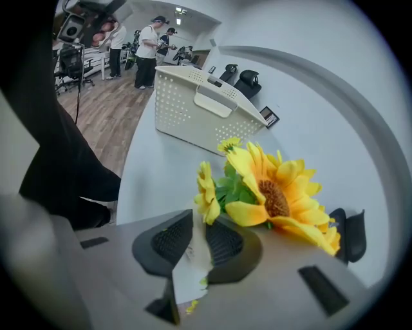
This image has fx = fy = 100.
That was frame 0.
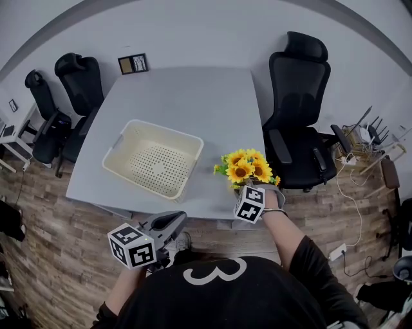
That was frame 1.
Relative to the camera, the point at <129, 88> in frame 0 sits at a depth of 1410 millimetres.
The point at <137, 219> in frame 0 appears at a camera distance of 116 millimetres.
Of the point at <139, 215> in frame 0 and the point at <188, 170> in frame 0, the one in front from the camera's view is the point at <139, 215> in frame 0.
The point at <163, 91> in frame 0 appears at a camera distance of 136 millimetres.
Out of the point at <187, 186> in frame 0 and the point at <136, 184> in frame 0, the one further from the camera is the point at <187, 186> in frame 0.
